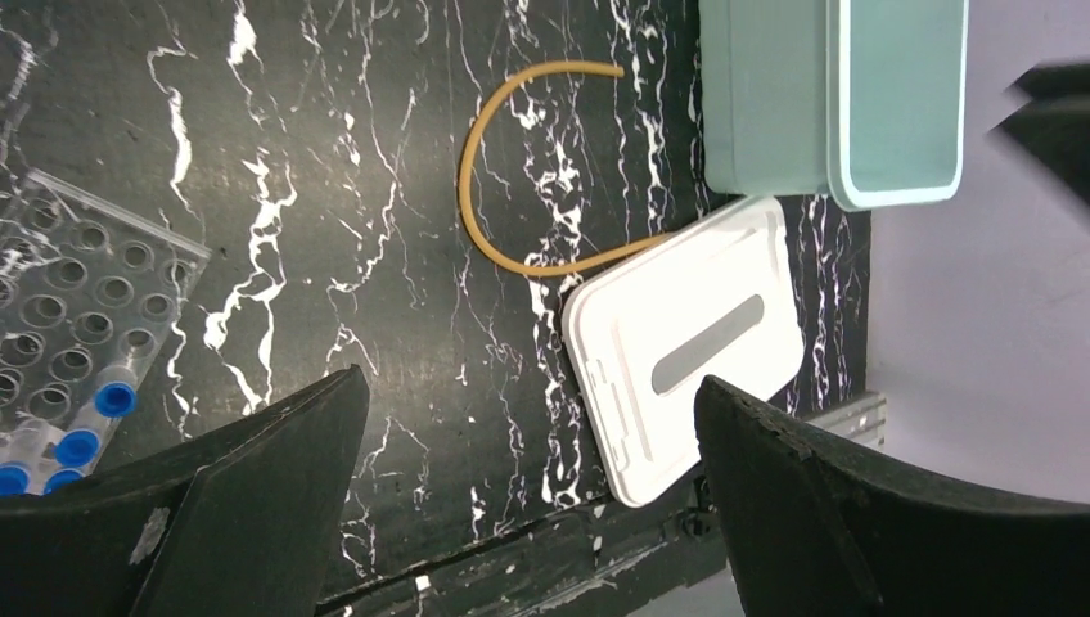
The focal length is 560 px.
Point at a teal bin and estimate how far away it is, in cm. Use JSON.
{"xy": [834, 73], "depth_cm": 38.8}
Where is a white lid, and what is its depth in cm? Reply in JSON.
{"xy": [683, 315], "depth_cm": 50.3}
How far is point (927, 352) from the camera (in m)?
0.71
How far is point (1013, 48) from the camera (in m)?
0.60
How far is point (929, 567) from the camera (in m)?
0.06
